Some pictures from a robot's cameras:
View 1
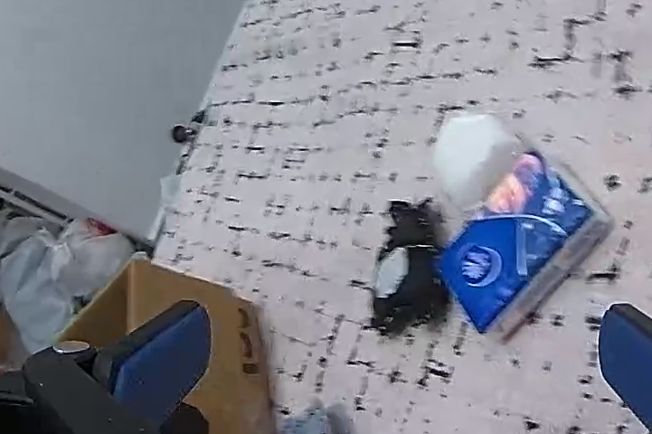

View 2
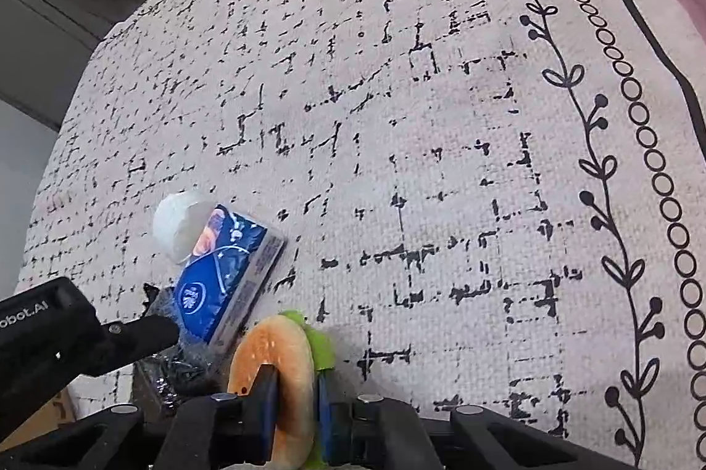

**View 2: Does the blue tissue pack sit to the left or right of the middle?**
left

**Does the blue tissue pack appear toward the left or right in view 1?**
right

